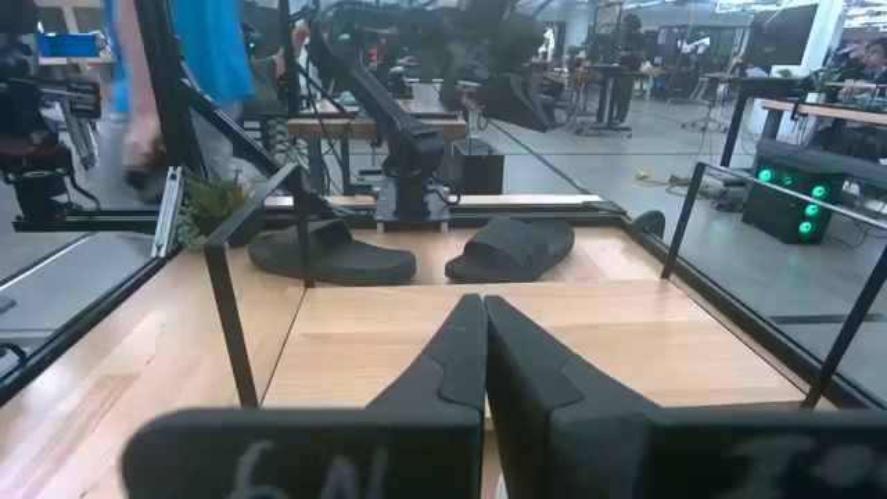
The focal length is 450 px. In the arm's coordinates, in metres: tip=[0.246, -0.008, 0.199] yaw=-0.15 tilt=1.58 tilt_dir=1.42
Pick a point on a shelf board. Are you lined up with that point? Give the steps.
Shelf board: pixel (638, 345)
Going straight down, the gripper lands: below the picture
Gap right in the picture ~ 0.165 m
Gap up in the picture ~ 0.239 m
Picture right, in the arm's axes = (cos(yaw), sin(yaw)) = (cos(-0.15), sin(-0.15)) = (0.989, -0.149)
Picture up, in the arm's axes = (-sin(yaw), cos(yaw)) = (0.149, 0.989)
Move = gap right * picture right + gap up * picture up = 0.165 * (0.989, -0.149) + 0.239 * (0.149, 0.989) = (0.199, 0.212) m
New position = tip + move = (0.246, -0.008) + (0.199, 0.212) = (0.445, 0.204) m
Distance to move = sqrt(0.199**2 + 0.212**2) = 0.291 m
Lined up (within 0.02 m)? 0.291 >= 0.02, so no
